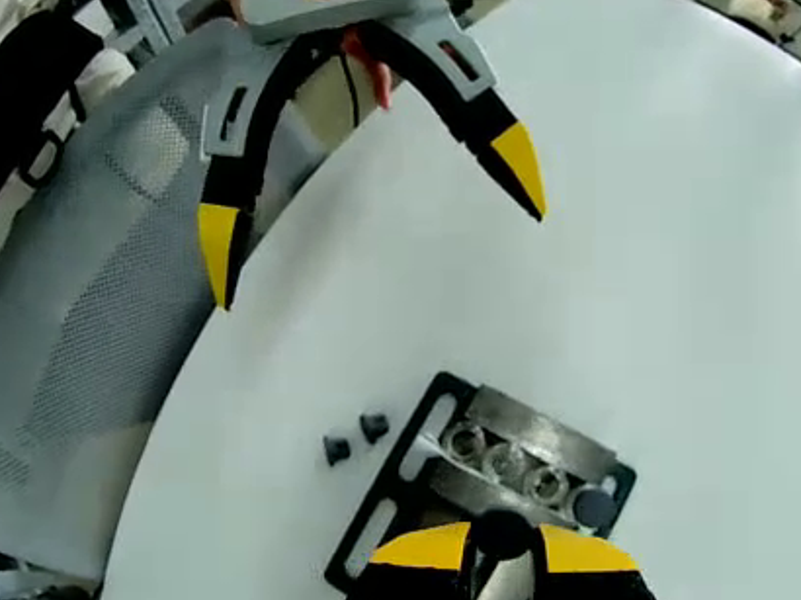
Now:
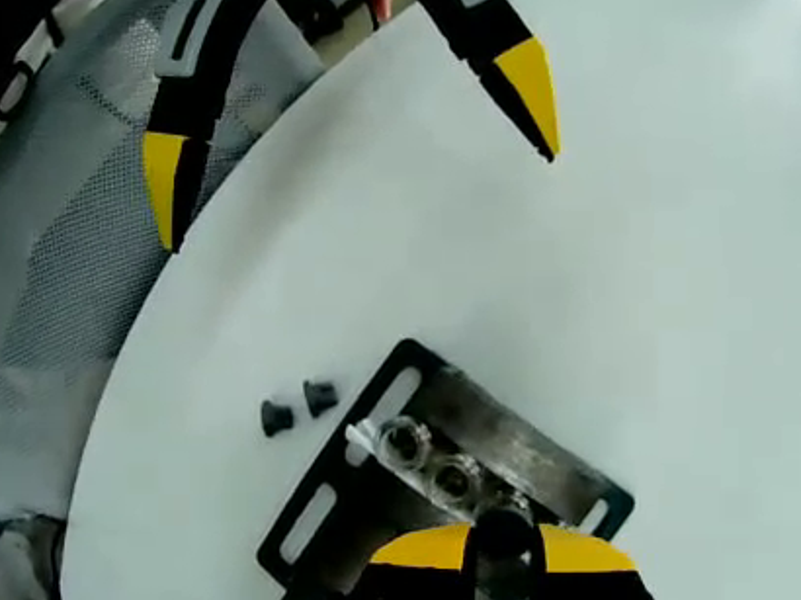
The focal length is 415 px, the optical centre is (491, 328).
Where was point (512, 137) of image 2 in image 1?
[508, 203]
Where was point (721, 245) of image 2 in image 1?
[676, 264]
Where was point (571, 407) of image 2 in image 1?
[577, 406]
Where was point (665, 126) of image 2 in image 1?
[619, 174]
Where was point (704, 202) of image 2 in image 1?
[657, 232]
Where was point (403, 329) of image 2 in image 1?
[435, 363]
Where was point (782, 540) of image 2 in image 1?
[769, 492]
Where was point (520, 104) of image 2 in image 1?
[513, 178]
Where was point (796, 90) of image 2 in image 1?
[726, 121]
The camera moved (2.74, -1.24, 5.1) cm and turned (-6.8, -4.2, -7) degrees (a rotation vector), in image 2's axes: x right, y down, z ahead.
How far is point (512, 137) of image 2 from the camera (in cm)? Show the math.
Same point in image 1: (508, 203)
Lens distortion: too large to triangulate
Depth by eye ≈ 22.5 cm
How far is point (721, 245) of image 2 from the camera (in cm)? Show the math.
Same point in image 1: (676, 264)
Lens distortion: too large to triangulate
Depth by eye ≈ 21.0 cm
